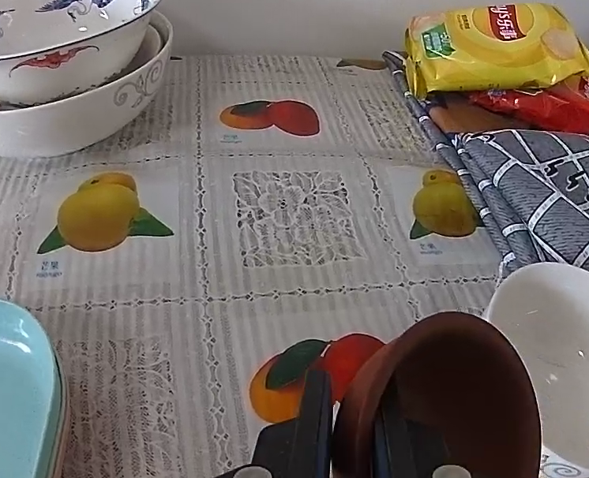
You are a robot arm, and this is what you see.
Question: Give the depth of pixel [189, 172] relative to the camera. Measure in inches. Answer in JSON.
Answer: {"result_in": 13.3}

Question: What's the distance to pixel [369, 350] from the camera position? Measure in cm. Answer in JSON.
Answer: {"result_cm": 26.3}

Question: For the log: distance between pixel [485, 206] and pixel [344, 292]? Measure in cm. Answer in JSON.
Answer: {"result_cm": 13.6}

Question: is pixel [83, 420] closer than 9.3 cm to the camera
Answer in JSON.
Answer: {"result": false}

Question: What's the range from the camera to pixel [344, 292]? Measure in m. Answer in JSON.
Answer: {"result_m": 0.289}

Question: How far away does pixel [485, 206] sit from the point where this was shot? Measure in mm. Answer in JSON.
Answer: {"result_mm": 341}

